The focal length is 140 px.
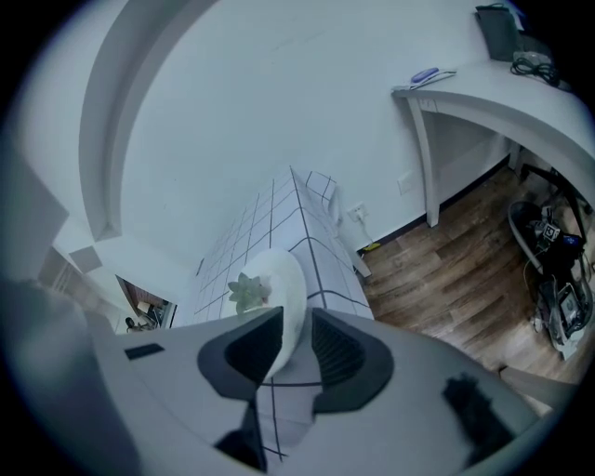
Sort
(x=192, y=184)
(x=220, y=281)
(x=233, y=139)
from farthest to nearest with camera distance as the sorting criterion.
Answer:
(x=192, y=184) > (x=233, y=139) > (x=220, y=281)

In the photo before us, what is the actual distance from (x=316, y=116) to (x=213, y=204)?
0.491m

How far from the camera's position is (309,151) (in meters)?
0.410

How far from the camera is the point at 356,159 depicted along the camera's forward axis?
1.422ft

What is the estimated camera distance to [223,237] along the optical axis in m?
0.496

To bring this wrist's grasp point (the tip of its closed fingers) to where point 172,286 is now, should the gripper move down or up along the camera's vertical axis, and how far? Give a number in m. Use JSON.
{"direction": "down", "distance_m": 0.302}

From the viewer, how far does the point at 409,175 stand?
0.472 m

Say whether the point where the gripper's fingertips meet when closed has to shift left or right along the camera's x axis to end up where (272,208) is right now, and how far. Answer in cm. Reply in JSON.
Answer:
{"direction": "left", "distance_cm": 4.6}

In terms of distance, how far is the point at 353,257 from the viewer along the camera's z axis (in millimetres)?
700

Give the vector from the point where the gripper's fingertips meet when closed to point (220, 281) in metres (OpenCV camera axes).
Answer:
(-0.171, 0.048, 0.187)

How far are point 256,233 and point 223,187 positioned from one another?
31.9cm

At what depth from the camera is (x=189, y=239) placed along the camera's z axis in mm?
638

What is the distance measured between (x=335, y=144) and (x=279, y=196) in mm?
279

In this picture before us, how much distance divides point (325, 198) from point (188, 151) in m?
0.487

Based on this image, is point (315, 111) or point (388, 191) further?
point (388, 191)

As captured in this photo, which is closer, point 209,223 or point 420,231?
point 209,223

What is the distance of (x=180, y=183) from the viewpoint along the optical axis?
429 mm

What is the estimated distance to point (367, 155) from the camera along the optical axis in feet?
1.390

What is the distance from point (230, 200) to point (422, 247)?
992 millimetres

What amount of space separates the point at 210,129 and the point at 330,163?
1.321ft

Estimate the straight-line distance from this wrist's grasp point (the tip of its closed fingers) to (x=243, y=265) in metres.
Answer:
0.171

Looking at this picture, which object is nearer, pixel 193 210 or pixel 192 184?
pixel 192 184

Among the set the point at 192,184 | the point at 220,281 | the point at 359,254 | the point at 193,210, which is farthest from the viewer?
the point at 359,254

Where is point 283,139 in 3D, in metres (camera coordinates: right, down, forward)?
(-0.045, -0.300, 0.379)

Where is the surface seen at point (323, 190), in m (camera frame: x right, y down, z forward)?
(0.079, -0.148, 0.420)

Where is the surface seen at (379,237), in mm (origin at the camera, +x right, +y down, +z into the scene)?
(475, 0, 745)

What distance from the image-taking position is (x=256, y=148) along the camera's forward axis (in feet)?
1.276
